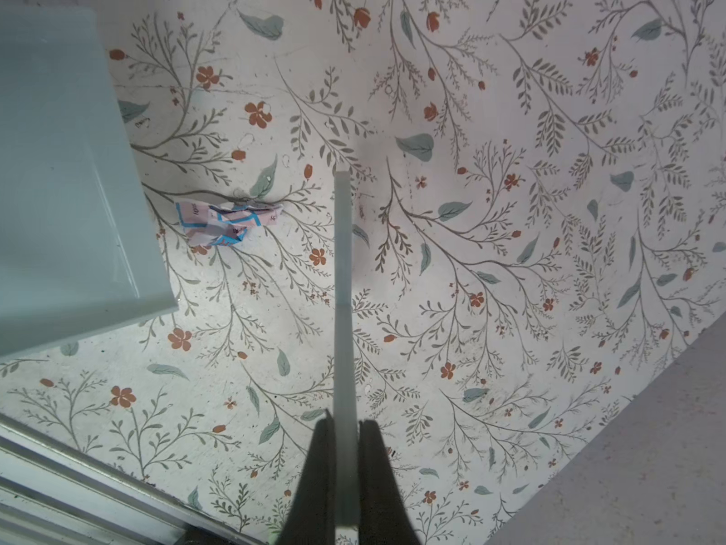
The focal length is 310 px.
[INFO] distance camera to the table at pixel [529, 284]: 31.8 cm
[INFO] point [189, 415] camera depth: 25.4 cm
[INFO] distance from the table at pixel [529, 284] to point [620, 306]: 14.1 cm
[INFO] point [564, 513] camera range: 45.6 cm
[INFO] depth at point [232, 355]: 25.0 cm
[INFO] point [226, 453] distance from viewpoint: 27.6 cm
